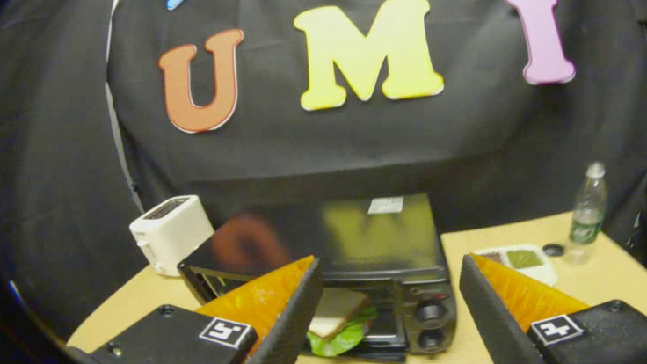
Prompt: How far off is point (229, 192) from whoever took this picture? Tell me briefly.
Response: Close to 32.3 inches.

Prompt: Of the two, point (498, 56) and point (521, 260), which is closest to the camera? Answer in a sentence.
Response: Point (521, 260) is nearer.

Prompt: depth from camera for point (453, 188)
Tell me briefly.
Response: Somewhere near 26.2 inches.

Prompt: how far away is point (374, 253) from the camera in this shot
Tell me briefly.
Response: Somewhere near 12.5 inches.

